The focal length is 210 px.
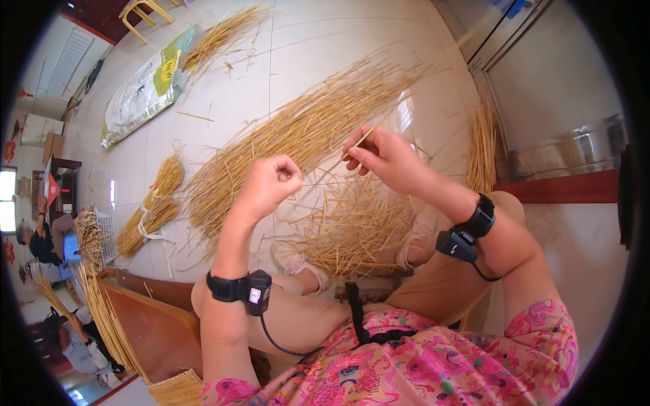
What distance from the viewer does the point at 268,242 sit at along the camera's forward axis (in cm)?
72.6

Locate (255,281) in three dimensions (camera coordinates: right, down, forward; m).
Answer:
(-0.085, 0.115, 0.261)

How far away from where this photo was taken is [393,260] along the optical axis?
65.3 cm

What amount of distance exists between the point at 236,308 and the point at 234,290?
0.036m

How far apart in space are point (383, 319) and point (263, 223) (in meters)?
0.527

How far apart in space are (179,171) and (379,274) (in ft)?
2.900

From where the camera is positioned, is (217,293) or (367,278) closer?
(217,293)

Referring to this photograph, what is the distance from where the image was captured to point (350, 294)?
1.567 feet

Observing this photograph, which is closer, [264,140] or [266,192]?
[266,192]

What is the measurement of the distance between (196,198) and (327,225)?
545 millimetres

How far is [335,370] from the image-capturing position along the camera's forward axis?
0.212 m

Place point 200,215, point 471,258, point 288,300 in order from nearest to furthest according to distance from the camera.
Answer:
point 471,258, point 288,300, point 200,215

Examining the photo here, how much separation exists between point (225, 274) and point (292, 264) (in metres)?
0.412

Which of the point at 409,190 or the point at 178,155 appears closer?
the point at 409,190

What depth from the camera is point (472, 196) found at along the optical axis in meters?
0.214

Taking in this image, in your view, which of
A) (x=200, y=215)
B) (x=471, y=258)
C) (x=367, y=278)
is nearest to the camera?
(x=471, y=258)

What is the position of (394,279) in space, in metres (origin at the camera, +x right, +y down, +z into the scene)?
(0.267, 0.283, 0.649)

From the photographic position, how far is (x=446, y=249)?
233 millimetres

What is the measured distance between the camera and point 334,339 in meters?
0.353

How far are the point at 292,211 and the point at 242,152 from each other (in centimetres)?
28.8

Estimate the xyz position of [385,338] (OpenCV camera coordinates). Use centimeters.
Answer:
(11.9, 24.5, 28.6)

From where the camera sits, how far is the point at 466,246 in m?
0.227

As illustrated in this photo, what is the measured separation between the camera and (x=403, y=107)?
179.6cm
